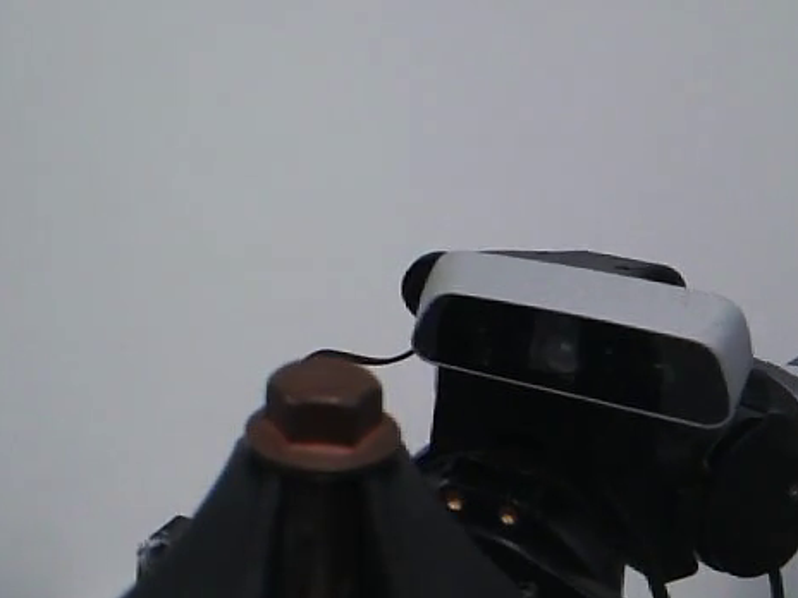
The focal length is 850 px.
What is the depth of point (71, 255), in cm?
74.4
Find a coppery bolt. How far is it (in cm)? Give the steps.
Location: (324, 401)
Edge pixels: (267, 397), (382, 405)
Span in pixels = sqrt((382 - 267)**2 + (405 - 397)**2) = 115 px
Real span ~ 1.4 cm
Distance = focal length * real span / span in pixels = 850 * 1.4 / 115 = 10.3 cm
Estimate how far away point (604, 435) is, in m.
0.239
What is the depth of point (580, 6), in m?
0.640
